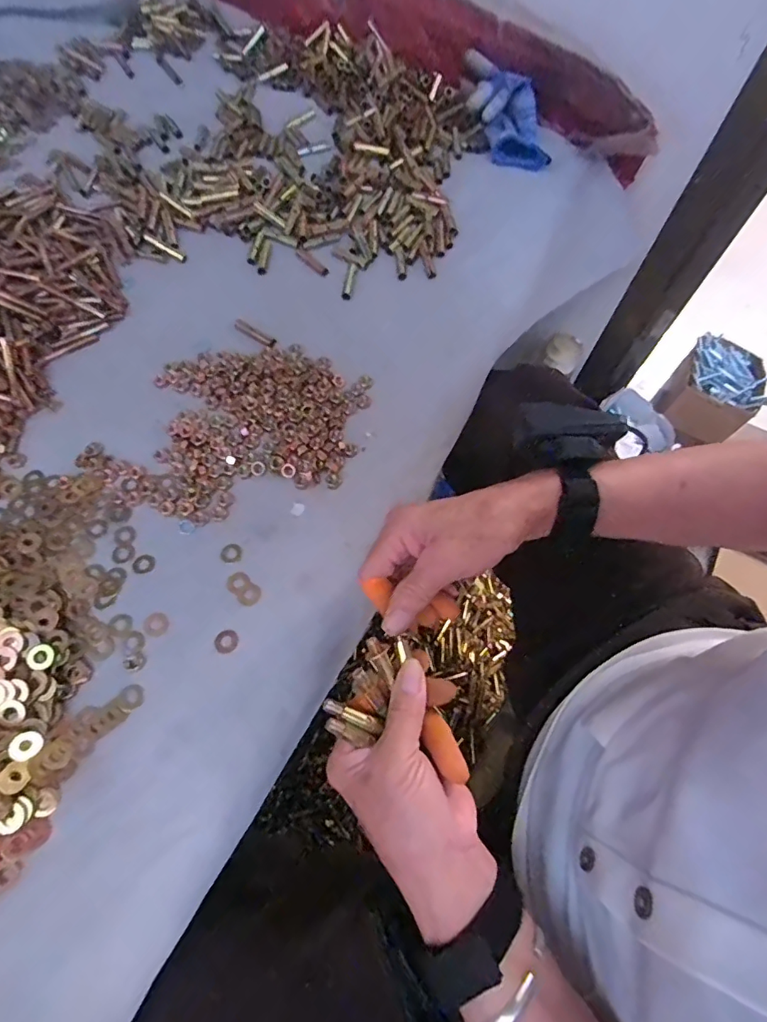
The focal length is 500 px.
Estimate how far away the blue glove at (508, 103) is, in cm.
63.0
